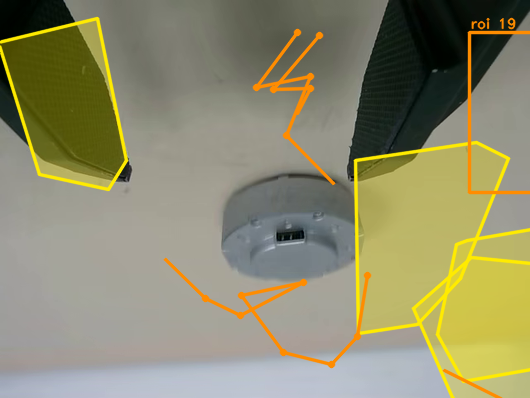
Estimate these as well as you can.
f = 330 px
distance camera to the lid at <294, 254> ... 18 centimeters
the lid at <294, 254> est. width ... 8 centimeters
